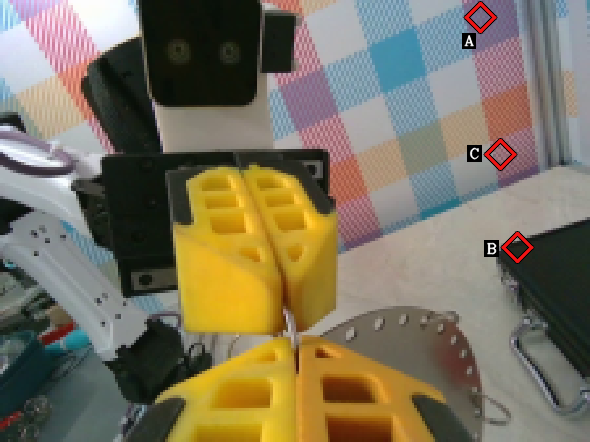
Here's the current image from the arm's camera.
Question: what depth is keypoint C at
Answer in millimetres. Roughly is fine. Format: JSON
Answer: {"result_mm": 736}

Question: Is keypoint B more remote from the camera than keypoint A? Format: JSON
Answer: {"result": false}

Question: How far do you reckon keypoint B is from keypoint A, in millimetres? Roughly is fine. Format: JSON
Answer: {"result_mm": 442}

